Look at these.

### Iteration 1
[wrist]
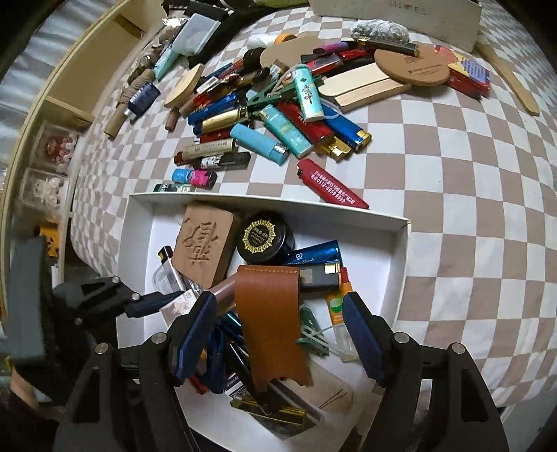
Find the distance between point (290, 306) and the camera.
0.142 metres.
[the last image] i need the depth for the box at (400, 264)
0.128 metres.

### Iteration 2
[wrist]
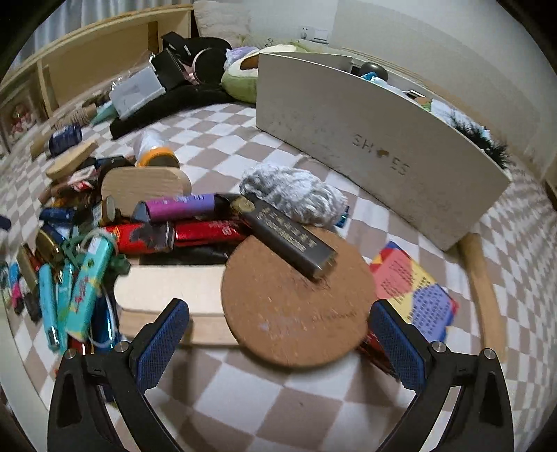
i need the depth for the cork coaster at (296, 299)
0.117 metres.
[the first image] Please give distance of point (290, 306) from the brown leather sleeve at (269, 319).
0.018 metres.
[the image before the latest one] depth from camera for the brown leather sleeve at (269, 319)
0.145 metres.
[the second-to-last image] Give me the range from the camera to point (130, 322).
0.245 metres.
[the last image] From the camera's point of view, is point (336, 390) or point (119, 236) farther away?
Point (119, 236).
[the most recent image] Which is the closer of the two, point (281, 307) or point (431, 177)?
Point (281, 307).
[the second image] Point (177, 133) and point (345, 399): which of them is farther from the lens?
Point (177, 133).
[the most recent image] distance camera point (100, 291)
0.110 metres.
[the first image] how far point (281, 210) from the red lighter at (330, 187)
0.049 metres.
